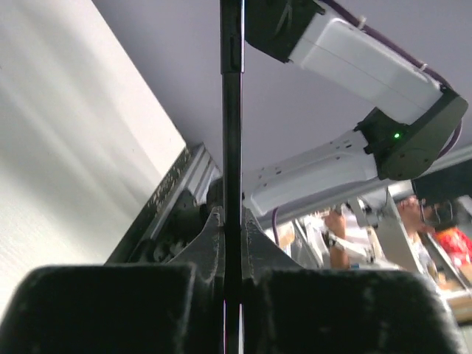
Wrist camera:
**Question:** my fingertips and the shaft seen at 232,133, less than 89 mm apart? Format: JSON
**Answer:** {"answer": true}

